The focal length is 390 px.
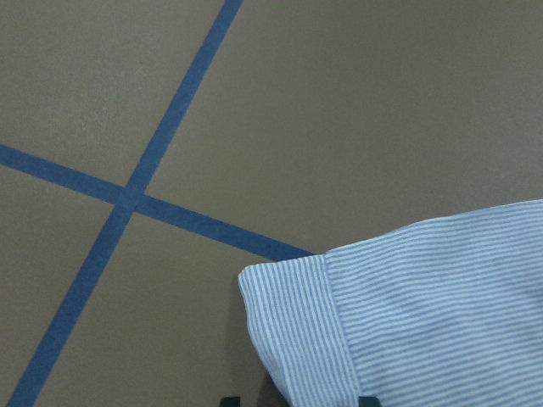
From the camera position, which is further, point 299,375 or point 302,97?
point 302,97

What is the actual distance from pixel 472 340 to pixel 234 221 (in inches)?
4.71

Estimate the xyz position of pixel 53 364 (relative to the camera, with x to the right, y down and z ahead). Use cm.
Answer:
(-9.1, 6.6, 16.5)

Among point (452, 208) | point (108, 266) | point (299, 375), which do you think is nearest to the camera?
point (299, 375)

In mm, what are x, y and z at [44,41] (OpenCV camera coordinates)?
(-130, -94, 225)

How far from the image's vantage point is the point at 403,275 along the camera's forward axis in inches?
7.16

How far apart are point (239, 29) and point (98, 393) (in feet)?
0.678

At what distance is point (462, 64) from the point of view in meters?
0.242

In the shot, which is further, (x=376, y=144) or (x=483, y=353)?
(x=376, y=144)

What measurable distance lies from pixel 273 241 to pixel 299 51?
0.392ft

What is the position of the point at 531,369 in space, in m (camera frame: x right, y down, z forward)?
(0.114, 0.072, 0.172)

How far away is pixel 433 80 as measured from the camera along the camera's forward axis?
0.772 feet

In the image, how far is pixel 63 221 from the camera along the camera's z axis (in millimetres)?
187

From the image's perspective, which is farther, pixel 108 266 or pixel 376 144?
pixel 376 144

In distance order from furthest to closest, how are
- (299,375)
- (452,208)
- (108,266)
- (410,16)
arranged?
(410,16) > (452,208) > (108,266) > (299,375)

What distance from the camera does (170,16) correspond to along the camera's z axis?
0.783ft

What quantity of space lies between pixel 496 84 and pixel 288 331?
194 millimetres

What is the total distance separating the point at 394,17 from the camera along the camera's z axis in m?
0.252

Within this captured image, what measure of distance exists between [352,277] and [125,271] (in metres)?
0.104

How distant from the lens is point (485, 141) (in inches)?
8.74

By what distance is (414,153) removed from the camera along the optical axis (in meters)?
0.215

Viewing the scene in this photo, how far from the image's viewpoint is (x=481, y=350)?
17.1cm

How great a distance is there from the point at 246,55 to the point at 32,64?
0.119m
